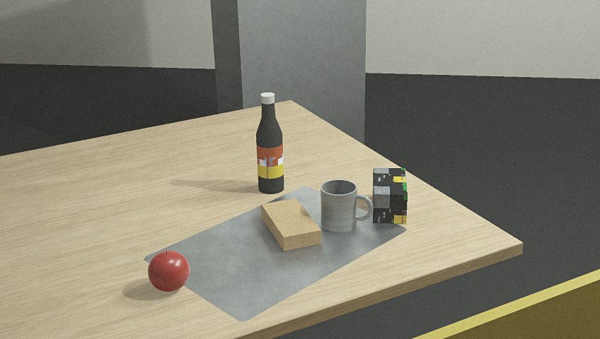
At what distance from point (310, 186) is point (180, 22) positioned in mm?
3393

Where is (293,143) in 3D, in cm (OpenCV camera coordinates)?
(-1.8, -6.9, 200.3)

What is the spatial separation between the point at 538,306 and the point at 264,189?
31.34 inches

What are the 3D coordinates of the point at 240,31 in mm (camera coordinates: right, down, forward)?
(-222, -513, 2795)

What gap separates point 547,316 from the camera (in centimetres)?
108.7

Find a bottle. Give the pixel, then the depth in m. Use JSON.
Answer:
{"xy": [269, 148], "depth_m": 1.682}

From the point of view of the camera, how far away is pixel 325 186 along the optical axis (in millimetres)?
1582

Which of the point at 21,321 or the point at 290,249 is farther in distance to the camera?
the point at 290,249

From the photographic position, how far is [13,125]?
4.111m

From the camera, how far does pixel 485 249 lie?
1486 mm

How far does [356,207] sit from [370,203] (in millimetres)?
36

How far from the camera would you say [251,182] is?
1789 millimetres

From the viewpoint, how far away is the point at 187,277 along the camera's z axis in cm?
136.0

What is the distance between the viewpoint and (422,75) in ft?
15.646

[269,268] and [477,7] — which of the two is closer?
[269,268]

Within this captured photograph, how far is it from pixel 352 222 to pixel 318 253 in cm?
11.9

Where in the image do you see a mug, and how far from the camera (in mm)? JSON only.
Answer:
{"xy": [341, 206], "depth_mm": 1536}

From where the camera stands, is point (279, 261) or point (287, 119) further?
point (287, 119)

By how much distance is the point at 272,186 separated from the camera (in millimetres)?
1722
